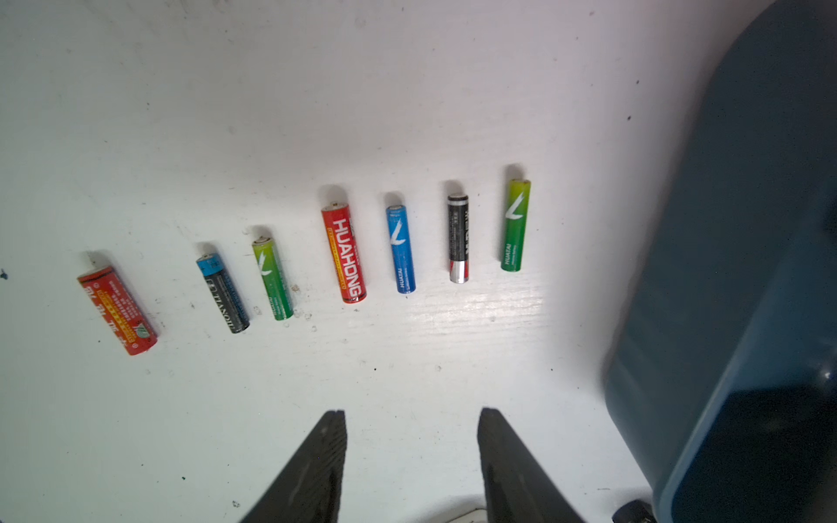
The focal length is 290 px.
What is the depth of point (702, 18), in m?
0.12
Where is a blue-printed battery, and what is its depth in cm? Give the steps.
Location: (396, 213)
Edges: (395, 205), (407, 293)
Span in pixels = √((407 − 395)² + (293 − 205)²) = 89 px
Real span ≈ 4.4 cm
Depth = focal length × real span / span in pixels = 290 × 4.4 / 89 = 14.3 cm
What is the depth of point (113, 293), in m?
0.15
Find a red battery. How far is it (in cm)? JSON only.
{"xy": [103, 286], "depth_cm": 15.2}
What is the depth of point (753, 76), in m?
0.11
